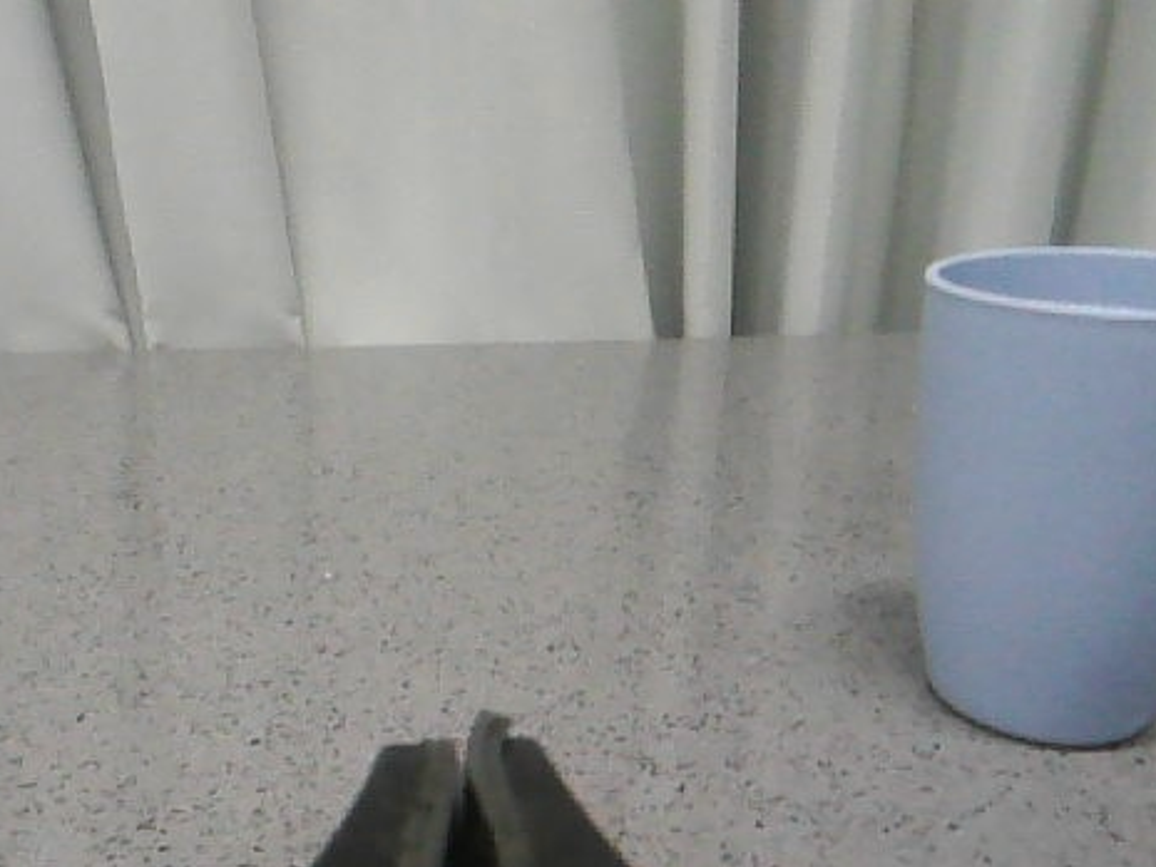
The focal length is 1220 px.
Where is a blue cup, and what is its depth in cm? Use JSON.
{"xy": [1082, 483], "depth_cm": 26.0}
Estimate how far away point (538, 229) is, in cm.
65.5
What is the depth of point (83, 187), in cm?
64.2
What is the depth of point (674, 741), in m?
0.30
